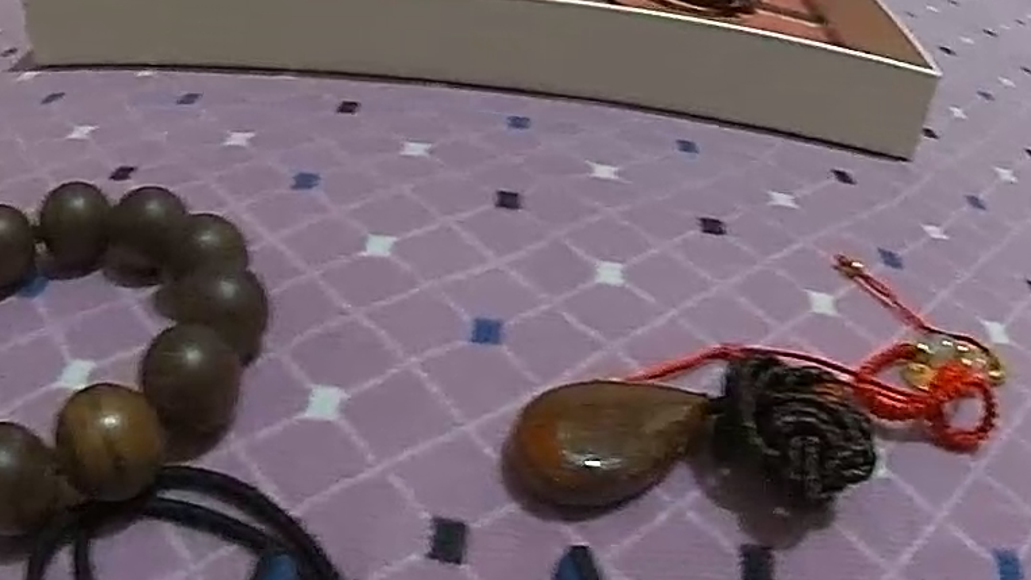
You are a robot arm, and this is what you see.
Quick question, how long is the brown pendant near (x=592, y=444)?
3.2 cm
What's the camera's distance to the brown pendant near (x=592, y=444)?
13.9 cm
